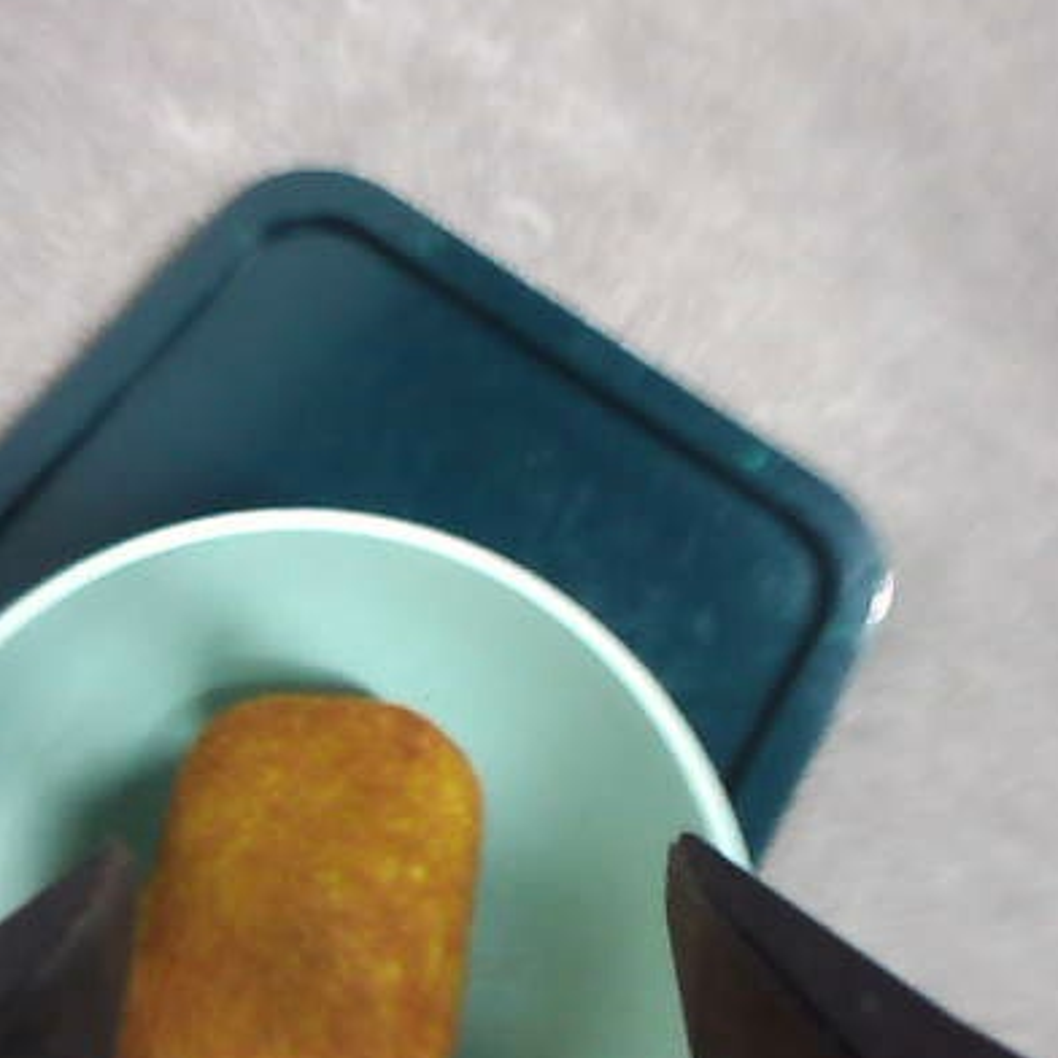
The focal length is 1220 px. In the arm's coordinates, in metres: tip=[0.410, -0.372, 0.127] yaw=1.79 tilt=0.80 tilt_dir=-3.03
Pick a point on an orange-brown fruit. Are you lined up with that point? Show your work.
Orange-brown fruit: pixel (300, 932)
Where the gripper would land if lowered straight down: (375, 952)
Offset right in the picture ≈ -0.010 m
Offset up in the picture ≈ 0.002 m
Picture right, in the arm's axes = (cos(yaw), sin(yaw)) = (cos(1.79), sin(1.79)) = (-0.217, 0.976)
Picture up, in the arm's axes = (-sin(yaw), cos(yaw)) = (-0.976, -0.217)
Move = offset right × picture right + offset up × picture up = -0.010 × (-0.217, 0.976) + 0.002 × (-0.976, -0.217) = (0.000, -0.010) m
Goal = tip + move = (0.410, -0.372) + (0.000, -0.010) = (0.410, -0.382) m
Distance to move = √(0.000² + (-0.010)²) = 0.010 m
Lined up (within 0.02 m)? 0.010 < 0.02, so yes
